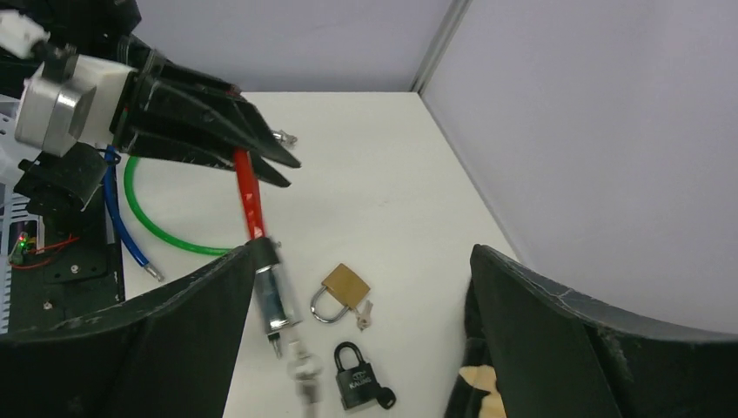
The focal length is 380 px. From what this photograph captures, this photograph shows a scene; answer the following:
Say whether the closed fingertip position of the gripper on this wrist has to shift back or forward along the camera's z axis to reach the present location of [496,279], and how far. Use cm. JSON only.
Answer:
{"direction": "back", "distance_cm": 2.9}

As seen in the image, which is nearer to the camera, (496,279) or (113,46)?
(496,279)

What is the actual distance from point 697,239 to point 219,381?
675mm

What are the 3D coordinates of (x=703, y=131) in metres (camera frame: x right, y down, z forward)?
(0.466, -0.109, 0.517)

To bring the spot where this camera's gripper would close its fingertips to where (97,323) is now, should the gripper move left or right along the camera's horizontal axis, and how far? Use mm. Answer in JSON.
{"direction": "left", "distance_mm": 52}

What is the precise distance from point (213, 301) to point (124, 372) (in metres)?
0.039

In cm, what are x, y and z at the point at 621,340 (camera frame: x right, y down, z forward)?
(4.3, 2.2, 6.2)

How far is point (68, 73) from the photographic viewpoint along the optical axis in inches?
8.74

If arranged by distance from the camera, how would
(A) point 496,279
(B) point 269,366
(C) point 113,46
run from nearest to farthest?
1. (A) point 496,279
2. (C) point 113,46
3. (B) point 269,366

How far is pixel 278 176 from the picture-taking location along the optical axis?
324 mm

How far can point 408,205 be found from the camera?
776 mm

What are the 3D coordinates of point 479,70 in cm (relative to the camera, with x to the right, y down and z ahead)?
(25.4, -31.6, 84.9)

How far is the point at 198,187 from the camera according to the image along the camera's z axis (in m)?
0.646

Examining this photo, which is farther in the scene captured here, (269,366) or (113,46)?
(269,366)

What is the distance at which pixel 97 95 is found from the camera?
0.241 metres

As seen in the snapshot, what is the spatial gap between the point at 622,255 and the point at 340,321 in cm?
48.8

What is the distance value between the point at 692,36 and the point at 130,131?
2.255 ft

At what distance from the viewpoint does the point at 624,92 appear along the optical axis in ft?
1.954

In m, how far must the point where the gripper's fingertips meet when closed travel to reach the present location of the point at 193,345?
0.071

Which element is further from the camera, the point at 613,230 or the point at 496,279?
the point at 613,230

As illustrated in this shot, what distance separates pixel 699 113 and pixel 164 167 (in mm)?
823

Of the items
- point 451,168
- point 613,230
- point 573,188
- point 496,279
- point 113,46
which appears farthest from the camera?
point 451,168

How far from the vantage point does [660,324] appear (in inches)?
3.03

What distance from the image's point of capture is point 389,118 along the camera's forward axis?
915mm

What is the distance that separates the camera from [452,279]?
70.5 centimetres

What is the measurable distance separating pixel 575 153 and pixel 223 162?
627 mm

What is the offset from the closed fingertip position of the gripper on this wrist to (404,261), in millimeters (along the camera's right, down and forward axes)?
(70, 78, 545)
